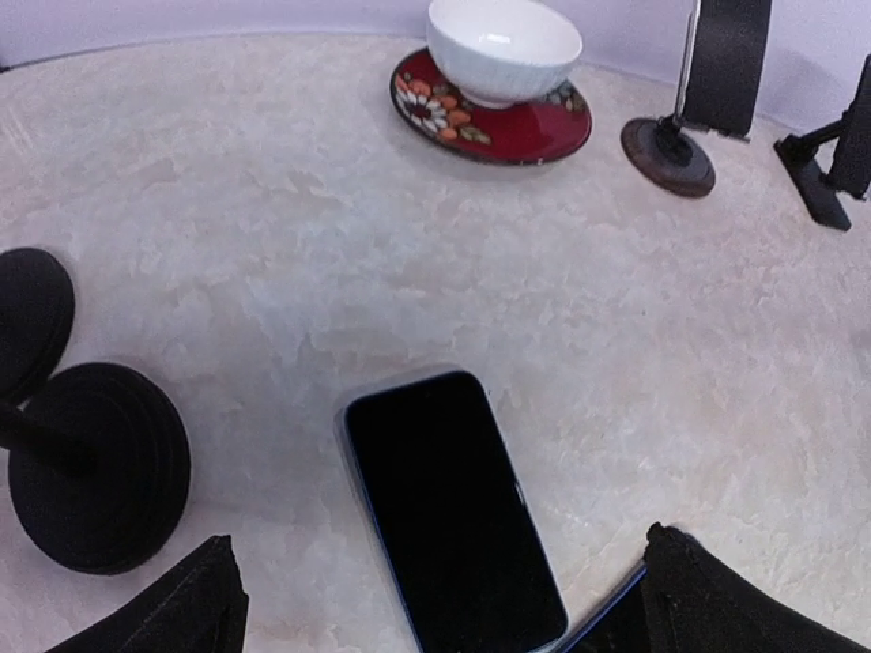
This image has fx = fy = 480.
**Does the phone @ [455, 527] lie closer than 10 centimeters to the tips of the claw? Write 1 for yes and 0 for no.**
0

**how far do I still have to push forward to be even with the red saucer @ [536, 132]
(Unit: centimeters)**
30.9 centimeters.

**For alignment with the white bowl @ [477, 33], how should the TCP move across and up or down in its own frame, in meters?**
Right: 0.033 meters, up: 0.151 meters.

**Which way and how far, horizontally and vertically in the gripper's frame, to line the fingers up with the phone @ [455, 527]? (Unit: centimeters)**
Right: 0.8 centimeters, down: 9.0 centimeters.

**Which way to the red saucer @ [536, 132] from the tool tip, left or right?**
Right.

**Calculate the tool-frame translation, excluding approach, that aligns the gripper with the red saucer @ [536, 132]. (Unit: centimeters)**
Right: 7.7 centimeters, up: 7.0 centimeters.

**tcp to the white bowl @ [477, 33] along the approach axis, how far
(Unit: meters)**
0.344 meters.

